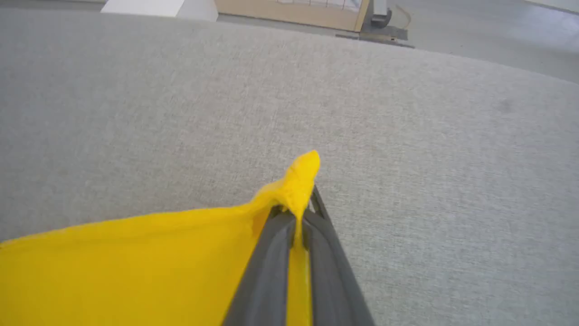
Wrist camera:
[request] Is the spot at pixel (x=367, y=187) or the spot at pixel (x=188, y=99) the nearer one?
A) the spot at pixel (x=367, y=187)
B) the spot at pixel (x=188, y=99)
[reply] A)
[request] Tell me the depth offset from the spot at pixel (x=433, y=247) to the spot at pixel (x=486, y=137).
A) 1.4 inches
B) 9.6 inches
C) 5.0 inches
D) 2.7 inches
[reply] A)
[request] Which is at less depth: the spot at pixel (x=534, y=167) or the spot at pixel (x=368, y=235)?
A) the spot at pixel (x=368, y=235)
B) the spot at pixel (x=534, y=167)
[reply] A)
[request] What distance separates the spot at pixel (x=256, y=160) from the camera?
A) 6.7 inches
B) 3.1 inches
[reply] A)
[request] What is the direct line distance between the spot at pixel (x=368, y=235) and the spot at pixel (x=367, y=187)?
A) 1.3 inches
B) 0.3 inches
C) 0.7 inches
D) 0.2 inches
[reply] A)
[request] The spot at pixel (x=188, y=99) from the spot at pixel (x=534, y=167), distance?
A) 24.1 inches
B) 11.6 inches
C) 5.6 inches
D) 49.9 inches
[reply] B)
